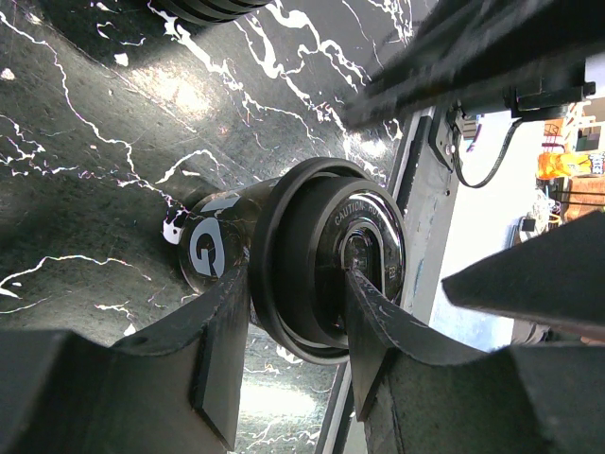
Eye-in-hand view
(1) What's the distance to point (298,296) from the camera position, in millimetres?
Solution: 132
(2) Report the point-to-point distance between point (298,296) and point (478,30). I need it in millimetres.
Solution: 95
(3) As seen in the photo, which lies farther from the camera: point (432,253) or point (81,217)?
Solution: point (432,253)
(4) Given point (478,30) and point (77,98), return the one farther from the camera.
Solution: point (77,98)
(5) How much distance separates the camera from point (57,103), in millimetres?
Solution: 161
(6) What distance is point (40,44) from the camera at, in millimetres?
Solution: 155
(7) In three-dimensional space, how far apart are point (40,44) and point (432,253), in millimetres?
Solution: 417
(8) Point (57,103) to point (77,98), how far, in millimetres?
Solution: 9
